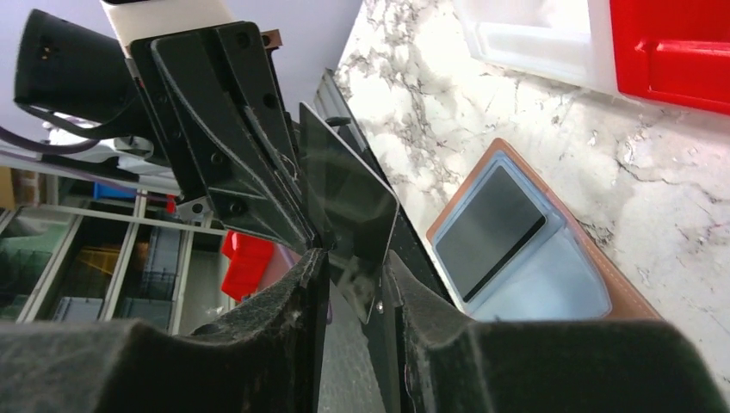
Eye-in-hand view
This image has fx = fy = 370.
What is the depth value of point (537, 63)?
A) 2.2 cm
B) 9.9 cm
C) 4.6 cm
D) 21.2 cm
D)
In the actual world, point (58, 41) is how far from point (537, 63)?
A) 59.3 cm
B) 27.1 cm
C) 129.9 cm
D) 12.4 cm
B)
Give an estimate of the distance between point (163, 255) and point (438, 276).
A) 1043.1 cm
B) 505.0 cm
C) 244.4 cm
C)
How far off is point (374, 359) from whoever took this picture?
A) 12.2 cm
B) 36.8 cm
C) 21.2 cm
B)
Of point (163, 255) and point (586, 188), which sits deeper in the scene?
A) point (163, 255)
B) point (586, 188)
A)
